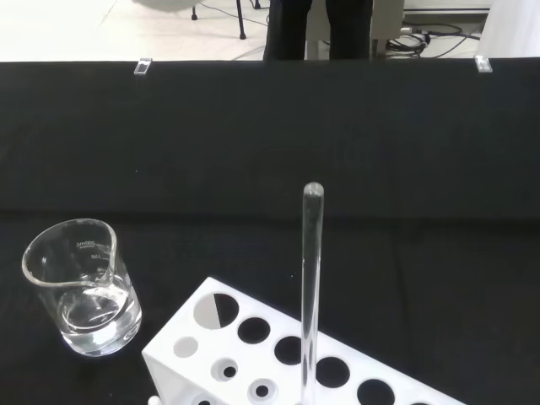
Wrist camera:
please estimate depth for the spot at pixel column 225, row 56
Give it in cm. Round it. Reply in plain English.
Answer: The distance from the camera to the spot at pixel column 225, row 56 comes out to 234 cm.
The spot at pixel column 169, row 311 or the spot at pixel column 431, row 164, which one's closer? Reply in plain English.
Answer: When the spot at pixel column 431, row 164 and the spot at pixel column 169, row 311 are compared by distance to the camera, the closer is the spot at pixel column 169, row 311.
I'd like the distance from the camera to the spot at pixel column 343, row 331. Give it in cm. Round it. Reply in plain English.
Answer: Seen from the camera, the spot at pixel column 343, row 331 lies at a depth of 44 cm.
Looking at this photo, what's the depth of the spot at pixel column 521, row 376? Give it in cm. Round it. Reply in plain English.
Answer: The z-distance from the camera to the spot at pixel column 521, row 376 is 40 cm.
